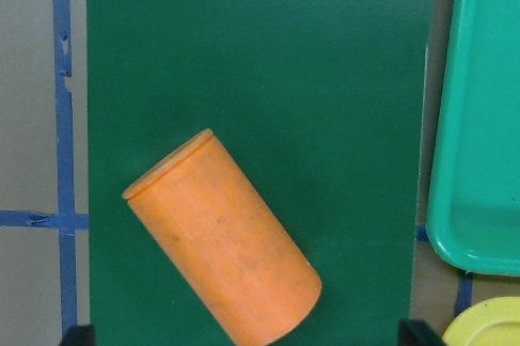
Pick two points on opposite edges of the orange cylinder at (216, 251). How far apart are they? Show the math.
True size ≈ 4.5 cm
Endpoints: (183, 277), (271, 211)
Size in the image = sqrt((271 - 183)^2 + (277 - 211)^2) = 110 px
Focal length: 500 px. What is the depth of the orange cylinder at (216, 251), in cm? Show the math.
Distance from the camera = focal length * true size / size in the image = 500 * 4.5 / 110 = 20.5 cm
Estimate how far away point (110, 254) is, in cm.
22.9
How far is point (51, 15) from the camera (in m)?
0.29
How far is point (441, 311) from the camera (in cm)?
29.4
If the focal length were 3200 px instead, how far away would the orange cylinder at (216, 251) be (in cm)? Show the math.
Distance from the camera = focal length * true size / size in the image = 3200 * 4.5 / 110 = 130.9 cm
